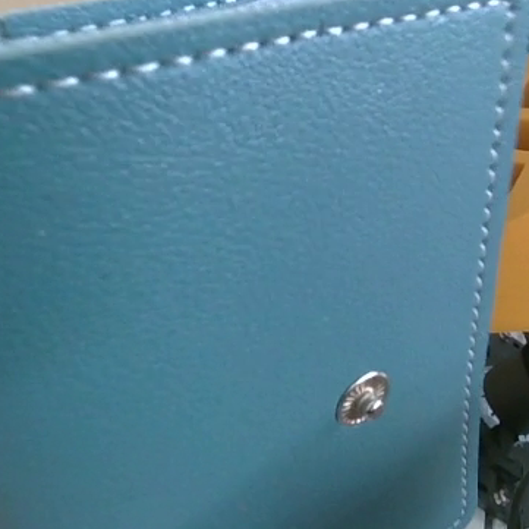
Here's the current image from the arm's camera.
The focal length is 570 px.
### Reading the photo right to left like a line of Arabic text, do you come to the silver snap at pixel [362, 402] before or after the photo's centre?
Before.

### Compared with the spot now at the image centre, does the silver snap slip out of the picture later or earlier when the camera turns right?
Later.

